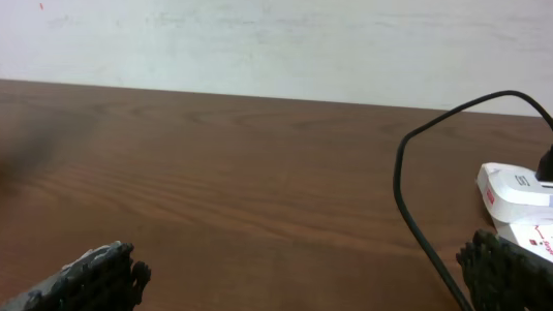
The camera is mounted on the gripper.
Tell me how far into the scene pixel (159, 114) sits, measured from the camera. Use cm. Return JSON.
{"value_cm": 60.1}

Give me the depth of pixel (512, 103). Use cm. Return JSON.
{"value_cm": 53.5}

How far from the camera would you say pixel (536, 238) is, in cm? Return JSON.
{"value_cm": 28.2}

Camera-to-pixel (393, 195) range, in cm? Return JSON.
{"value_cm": 37.7}

